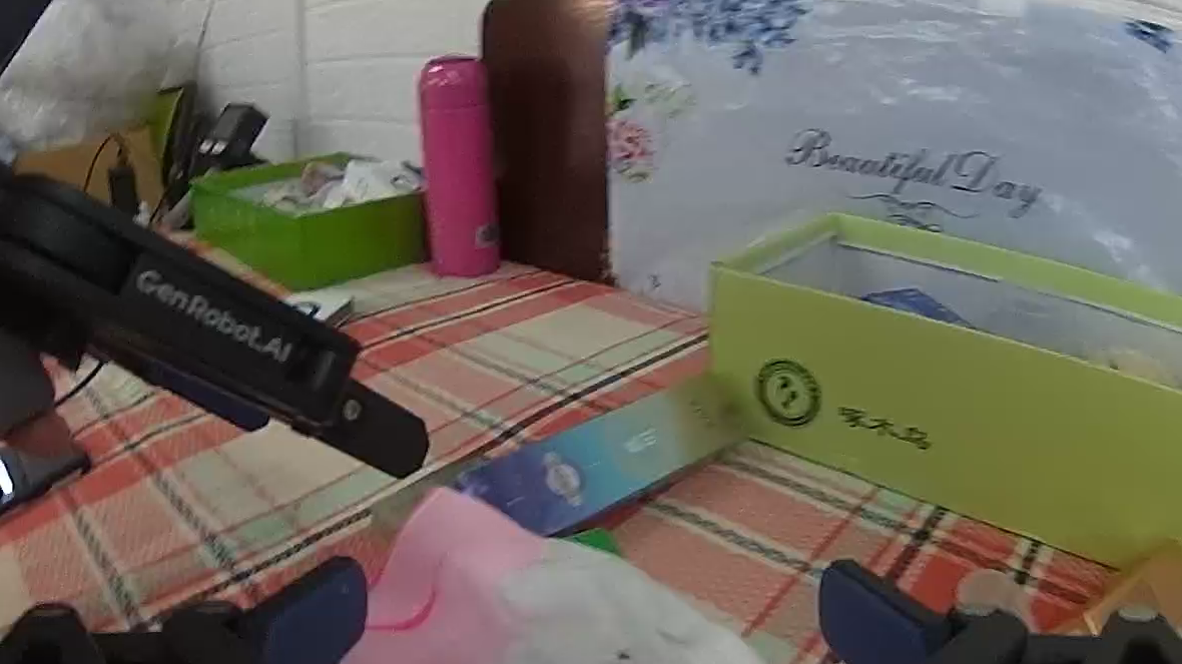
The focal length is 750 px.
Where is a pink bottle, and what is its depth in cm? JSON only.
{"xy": [452, 89], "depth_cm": 59.2}
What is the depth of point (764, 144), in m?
0.492
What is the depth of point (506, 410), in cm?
41.6
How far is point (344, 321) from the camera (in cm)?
53.5
